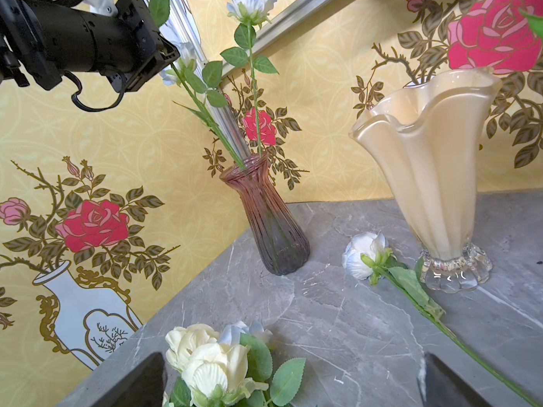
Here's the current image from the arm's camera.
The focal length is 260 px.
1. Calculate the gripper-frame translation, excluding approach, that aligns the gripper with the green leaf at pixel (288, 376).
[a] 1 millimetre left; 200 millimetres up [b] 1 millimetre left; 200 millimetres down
[b] 1 millimetre left; 200 millimetres down
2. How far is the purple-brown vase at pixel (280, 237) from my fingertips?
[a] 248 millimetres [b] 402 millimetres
[b] 402 millimetres
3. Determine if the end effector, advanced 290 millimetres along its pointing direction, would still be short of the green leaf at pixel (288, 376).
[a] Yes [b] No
[b] No
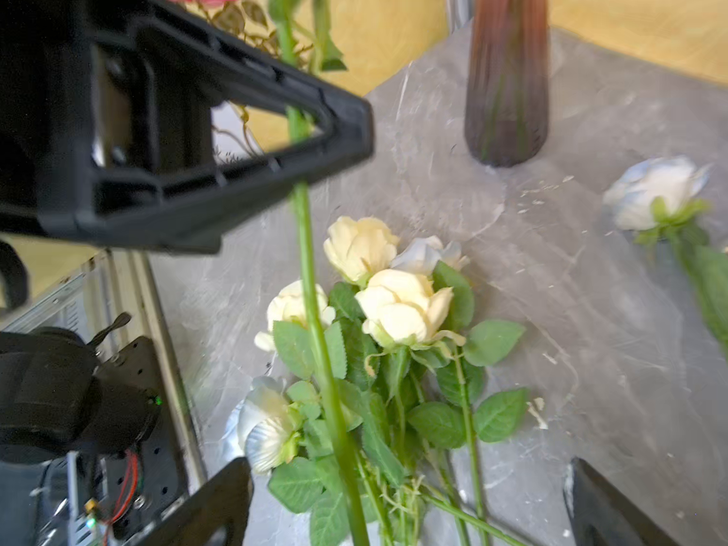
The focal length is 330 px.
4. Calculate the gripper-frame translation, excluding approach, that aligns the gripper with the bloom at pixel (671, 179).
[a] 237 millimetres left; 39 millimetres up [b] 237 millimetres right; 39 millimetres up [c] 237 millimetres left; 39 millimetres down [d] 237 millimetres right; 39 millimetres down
[b] 237 millimetres right; 39 millimetres up
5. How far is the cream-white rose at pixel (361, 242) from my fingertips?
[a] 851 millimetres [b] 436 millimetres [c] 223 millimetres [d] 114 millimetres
[c] 223 millimetres
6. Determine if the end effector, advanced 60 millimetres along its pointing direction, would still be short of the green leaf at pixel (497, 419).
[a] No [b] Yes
[b] Yes
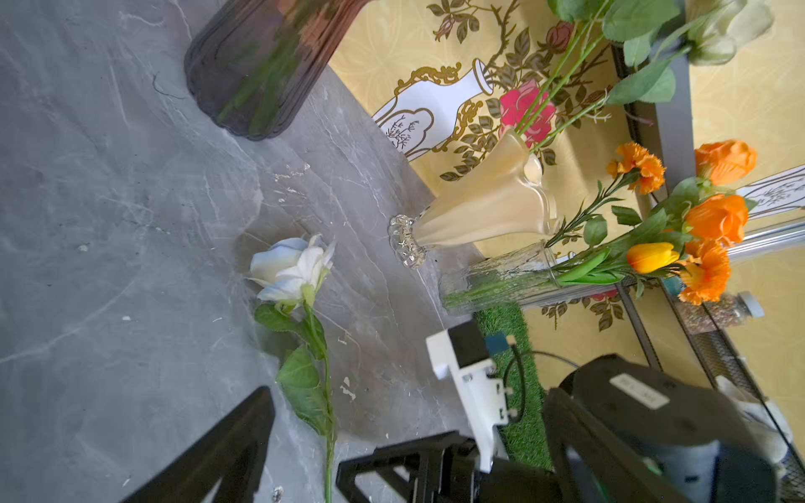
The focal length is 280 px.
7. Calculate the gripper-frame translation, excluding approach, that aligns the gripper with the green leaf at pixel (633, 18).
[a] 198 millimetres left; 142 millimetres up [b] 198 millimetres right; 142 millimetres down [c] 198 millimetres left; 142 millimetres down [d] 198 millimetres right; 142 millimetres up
[d] 198 millimetres right; 142 millimetres up
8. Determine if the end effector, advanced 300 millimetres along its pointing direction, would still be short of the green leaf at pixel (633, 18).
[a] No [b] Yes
[a] No
